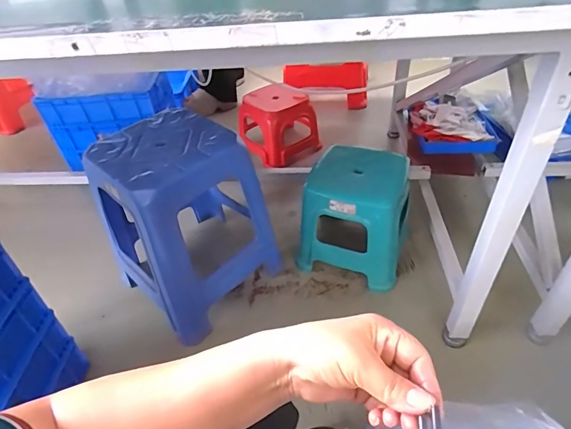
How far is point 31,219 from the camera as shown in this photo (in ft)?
4.52

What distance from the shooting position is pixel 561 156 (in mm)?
1262

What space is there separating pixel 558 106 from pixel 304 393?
19.55 inches

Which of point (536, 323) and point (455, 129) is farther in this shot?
point (455, 129)

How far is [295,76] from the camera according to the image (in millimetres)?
1756

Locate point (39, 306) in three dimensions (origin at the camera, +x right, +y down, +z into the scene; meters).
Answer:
(-0.493, 0.184, 0.790)

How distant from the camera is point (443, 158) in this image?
1.24 m

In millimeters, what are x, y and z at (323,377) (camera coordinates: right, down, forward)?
(29, 122, 292)

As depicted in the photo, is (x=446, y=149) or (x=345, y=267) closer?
(x=345, y=267)

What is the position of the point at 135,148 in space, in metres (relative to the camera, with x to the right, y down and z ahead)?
(-0.335, -0.147, 0.876)

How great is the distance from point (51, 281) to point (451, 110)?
1.48 m

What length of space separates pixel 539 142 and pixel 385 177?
41.4 centimetres

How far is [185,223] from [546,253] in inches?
39.99

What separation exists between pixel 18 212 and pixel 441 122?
1.46 metres

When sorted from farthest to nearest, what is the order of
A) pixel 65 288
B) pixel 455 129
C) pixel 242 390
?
pixel 65 288
pixel 455 129
pixel 242 390

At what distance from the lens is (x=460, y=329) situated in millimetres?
880

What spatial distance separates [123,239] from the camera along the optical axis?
995 millimetres

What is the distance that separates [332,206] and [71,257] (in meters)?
1.05

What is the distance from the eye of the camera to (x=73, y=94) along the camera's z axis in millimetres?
1336

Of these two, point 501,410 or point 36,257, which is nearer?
point 501,410

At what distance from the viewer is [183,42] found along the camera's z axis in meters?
0.39

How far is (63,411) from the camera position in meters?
0.31

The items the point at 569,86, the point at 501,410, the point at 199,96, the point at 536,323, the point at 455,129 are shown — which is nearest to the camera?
the point at 569,86
